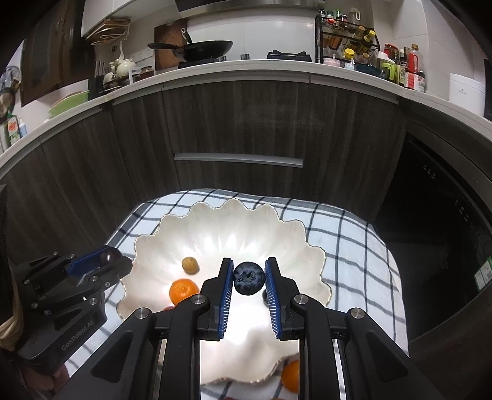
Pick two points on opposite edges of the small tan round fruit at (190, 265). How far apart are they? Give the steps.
Real span ≈ 3.1 cm
Endpoints: (186, 256), (194, 274)
Span in pixels = √((194 − 186)² + (274 − 256)²) = 20 px
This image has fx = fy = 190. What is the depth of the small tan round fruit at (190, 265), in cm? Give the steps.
Depth = focal length × real span ÷ span in pixels = 190 × 3.1 ÷ 20 = 29.4 cm
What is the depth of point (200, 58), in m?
0.69
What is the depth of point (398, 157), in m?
0.55
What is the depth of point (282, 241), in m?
0.30
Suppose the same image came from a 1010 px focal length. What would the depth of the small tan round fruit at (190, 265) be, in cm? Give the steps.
Depth = focal length × real span ÷ span in pixels = 1010 × 3.1 ÷ 20 = 156.6 cm
